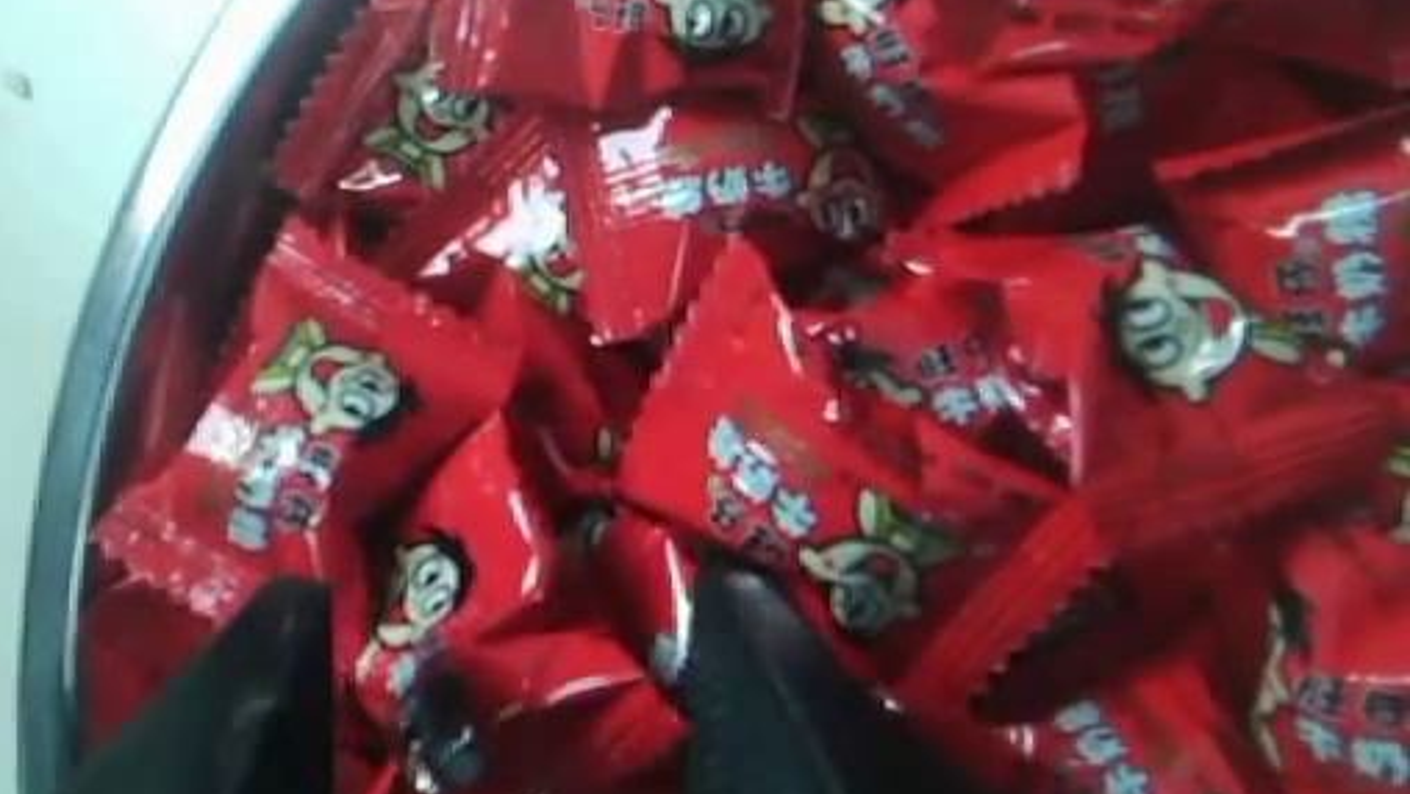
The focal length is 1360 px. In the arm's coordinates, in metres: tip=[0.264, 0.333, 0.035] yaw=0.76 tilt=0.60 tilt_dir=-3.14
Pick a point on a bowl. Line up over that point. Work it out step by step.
Bowl: at (148, 298)
Where the gripper would land: (558, 649)
Gap right in the image ≈ -0.052 m
Gap up in the image ≈ 0.034 m
Image right, in the arm's axes = (cos(yaw), sin(yaw)) = (cos(0.76), sin(0.76)) = (0.725, 0.689)
Image up, in the arm's axes = (-sin(yaw), cos(yaw)) = (-0.689, 0.725)
Move = gap right * image right + gap up * image up = -0.052 * (0.725, 0.689) + 0.034 * (-0.689, 0.725) = (-0.061, -0.011) m
New position = tip + move = (0.264, 0.333) + (-0.061, -0.011) = (0.203, 0.322) m
Length of the move = sqrt((-0.061)^2 + (-0.011)^2) = 0.062 m
Lined up already (within 0.02 m)? 0.062 >= 0.02, so no
